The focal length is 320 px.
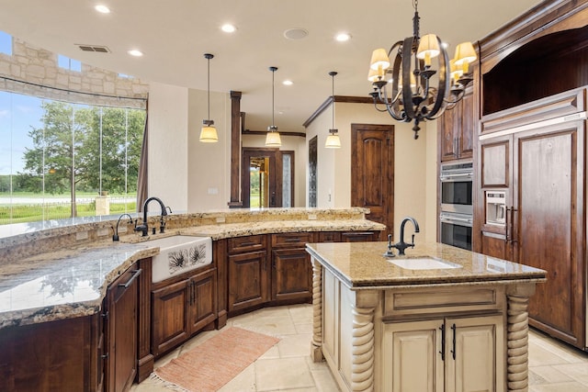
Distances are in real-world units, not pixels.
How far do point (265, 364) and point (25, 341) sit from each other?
1.69m

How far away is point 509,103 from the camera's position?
3.62m

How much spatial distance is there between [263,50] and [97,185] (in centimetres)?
466

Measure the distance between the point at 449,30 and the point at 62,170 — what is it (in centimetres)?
655

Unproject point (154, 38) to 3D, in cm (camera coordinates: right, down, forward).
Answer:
(-141, -160, 326)

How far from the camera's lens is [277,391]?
6.90 feet

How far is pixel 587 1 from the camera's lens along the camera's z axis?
2.43 meters

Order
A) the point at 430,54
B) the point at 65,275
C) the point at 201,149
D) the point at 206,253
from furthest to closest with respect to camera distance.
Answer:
1. the point at 201,149
2. the point at 206,253
3. the point at 430,54
4. the point at 65,275

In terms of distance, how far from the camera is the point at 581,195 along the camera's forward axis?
2459 millimetres

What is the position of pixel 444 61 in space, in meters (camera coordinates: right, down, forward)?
(0.90, -0.81, 1.94)

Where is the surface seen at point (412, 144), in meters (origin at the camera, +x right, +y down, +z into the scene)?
(2.04, -0.89, 5.57)

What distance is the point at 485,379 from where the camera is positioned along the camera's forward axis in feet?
5.51

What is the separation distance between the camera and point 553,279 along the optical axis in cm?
270

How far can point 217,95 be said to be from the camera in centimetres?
526

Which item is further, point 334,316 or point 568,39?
point 568,39

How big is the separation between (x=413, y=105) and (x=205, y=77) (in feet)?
10.8

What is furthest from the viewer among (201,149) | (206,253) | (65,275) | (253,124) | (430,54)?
(253,124)

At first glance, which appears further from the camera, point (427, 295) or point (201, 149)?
point (201, 149)

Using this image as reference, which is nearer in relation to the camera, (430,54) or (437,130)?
(430,54)

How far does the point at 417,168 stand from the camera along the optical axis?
559cm

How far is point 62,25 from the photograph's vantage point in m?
3.00

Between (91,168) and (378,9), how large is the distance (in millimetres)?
5910

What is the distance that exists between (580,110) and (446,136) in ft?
5.89
